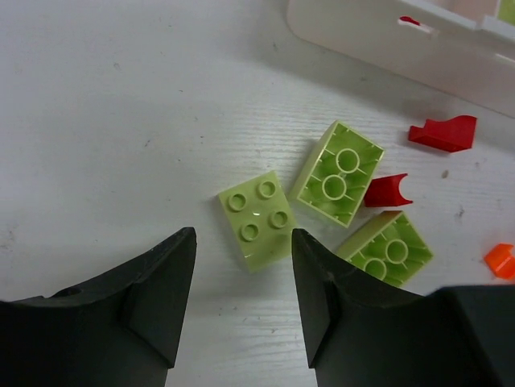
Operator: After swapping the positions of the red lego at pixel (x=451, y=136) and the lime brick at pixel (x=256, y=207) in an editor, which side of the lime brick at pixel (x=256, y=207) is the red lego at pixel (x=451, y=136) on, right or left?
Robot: left
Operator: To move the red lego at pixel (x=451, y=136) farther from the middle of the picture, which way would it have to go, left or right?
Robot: right
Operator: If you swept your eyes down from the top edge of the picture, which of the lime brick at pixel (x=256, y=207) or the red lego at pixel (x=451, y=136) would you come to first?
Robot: the red lego
